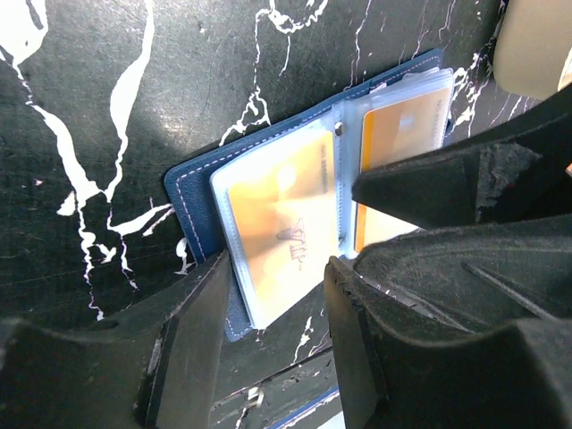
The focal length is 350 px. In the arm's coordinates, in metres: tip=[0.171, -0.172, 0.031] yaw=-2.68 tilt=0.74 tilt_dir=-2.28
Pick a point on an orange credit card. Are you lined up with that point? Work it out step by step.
Orange credit card: at (282, 205)
Going straight down, the gripper lands at: (266, 253)
Offset right in the image ~ 0.009 m
Offset up in the image ~ 0.021 m
Image right, in the arm's axes = (cos(yaw), sin(yaw)) = (cos(-2.68), sin(-2.68)) = (-0.895, -0.445)
Image up, in the arm's axes = (-sin(yaw), cos(yaw)) = (0.445, -0.895)
Move = offset right * image right + offset up * image up = 0.009 * (-0.895, -0.445) + 0.021 * (0.445, -0.895) = (0.001, -0.023) m
Goal = tip + move = (0.171, -0.172) + (0.001, -0.023) = (0.172, -0.195) m
Length of the move = sqrt(0.001**2 + (-0.023)**2) = 0.023 m
Lined up (within 0.02 m)? 0.023 >= 0.02, so no
